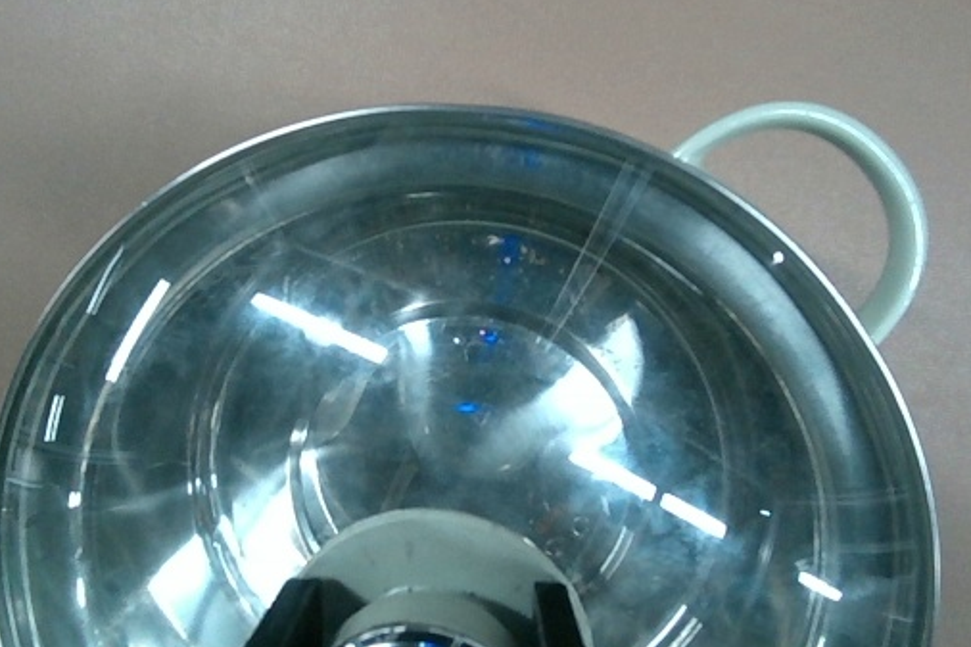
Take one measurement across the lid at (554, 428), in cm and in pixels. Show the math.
True size ~ 23.5 cm
Endpoints: (17, 379), (922, 463)
Apparent size = sqrt((922 - 17)**2 + (463 - 379)**2) = 909 px
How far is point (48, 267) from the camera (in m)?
0.32
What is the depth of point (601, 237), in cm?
20.1
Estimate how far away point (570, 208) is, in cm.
19.6
